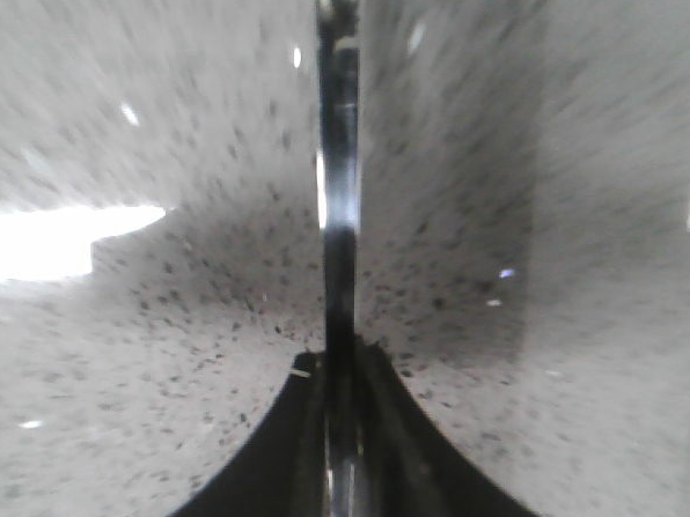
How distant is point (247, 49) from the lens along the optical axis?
0.122 metres

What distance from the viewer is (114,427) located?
0.147 m

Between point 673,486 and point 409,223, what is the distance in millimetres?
120

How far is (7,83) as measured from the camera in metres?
0.118

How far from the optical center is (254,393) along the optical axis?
150 mm

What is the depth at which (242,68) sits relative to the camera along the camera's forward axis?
124 millimetres

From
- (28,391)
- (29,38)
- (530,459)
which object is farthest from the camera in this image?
(530,459)

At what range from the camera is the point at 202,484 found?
0.156 meters

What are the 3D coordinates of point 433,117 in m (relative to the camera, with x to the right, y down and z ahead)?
(0.021, -0.033, 0.133)

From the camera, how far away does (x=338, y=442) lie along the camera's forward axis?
10.4cm

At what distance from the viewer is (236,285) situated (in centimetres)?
14.0

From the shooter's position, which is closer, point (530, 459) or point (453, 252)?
point (453, 252)

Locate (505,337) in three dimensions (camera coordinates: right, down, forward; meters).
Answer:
(0.043, 0.021, 0.155)

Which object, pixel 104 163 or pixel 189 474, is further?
pixel 189 474

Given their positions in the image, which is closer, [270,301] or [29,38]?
[29,38]

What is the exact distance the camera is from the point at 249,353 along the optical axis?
0.479ft

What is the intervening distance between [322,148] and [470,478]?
8.0 centimetres

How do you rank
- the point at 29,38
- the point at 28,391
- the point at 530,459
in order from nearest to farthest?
the point at 29,38
the point at 28,391
the point at 530,459

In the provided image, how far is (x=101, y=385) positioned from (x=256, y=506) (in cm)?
9.2

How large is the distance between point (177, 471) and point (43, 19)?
0.374ft

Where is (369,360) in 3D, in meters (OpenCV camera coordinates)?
(0.005, 0.019, 0.108)

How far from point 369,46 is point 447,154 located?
0.102 ft

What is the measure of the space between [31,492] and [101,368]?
4.1 centimetres
